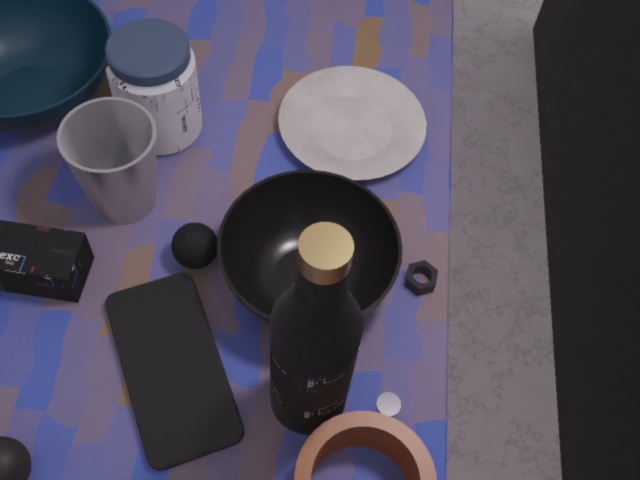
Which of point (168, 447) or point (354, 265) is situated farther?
point (354, 265)

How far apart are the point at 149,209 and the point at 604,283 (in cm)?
72.5

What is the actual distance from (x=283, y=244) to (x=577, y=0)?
1.015 metres

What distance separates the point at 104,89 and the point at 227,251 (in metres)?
0.253

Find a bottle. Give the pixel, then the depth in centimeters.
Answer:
(315,332), 45.5 centimeters

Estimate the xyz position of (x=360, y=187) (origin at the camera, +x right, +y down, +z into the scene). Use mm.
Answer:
(34, -44, 645)

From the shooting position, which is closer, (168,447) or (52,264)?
(168,447)

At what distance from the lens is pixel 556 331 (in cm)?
132.0

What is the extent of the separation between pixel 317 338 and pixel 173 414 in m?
0.183

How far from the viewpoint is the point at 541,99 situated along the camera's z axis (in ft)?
5.247

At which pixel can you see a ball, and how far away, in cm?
(194, 245), 63.1 cm

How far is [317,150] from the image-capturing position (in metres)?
0.727

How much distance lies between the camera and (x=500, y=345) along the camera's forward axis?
132.3 cm

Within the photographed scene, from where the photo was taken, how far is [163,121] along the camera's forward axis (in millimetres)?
678

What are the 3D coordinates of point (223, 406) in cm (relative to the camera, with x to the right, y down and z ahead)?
(-7.4, 12.8, 58.9)

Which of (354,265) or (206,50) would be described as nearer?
(354,265)

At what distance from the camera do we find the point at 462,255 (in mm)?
1416

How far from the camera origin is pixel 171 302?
63.4 cm

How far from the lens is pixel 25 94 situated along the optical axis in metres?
0.749
